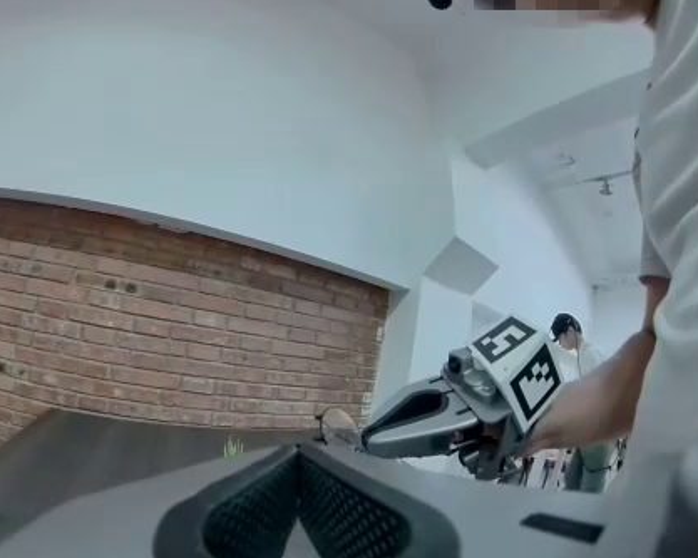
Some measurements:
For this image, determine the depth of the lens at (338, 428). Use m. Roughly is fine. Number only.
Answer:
0.21
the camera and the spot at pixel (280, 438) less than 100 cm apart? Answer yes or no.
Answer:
yes
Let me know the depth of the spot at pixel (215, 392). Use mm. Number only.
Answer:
750
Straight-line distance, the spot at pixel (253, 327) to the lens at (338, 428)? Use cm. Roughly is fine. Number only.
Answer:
75
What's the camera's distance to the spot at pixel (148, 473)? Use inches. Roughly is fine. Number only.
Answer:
14
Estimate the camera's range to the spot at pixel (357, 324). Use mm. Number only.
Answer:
1141
